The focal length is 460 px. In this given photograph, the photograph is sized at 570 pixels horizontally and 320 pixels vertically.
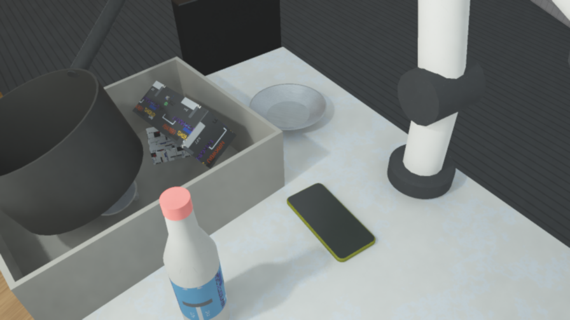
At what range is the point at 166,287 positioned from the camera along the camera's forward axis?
2.118 ft

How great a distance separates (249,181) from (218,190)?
0.057 meters

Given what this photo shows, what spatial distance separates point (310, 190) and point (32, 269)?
0.432 meters

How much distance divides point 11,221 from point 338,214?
516mm

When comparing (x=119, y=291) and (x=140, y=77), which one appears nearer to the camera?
(x=119, y=291)

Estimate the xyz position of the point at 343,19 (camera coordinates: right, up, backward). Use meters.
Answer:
(0.356, 0.863, -2.839)

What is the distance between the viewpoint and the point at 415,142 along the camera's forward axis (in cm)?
71.1

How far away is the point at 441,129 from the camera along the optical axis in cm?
67.7

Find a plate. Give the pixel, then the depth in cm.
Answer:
[289,105], 93.9 cm

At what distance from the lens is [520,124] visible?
2.066 meters

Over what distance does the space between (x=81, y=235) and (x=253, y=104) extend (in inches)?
15.54

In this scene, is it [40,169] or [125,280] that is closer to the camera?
[40,169]

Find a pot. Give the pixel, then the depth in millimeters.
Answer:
(78,159), 541 millimeters

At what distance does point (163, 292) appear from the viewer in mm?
640

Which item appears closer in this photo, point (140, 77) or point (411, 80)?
point (411, 80)

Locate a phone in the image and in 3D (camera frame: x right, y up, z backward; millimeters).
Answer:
[331, 222], at (71, -96, -712)

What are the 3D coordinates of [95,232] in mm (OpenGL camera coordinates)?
(-292, -112, -717)

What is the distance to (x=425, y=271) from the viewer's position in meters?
0.654

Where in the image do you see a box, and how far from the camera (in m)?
(185,123), 0.692 m

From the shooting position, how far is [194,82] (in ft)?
2.770

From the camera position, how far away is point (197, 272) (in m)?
0.499
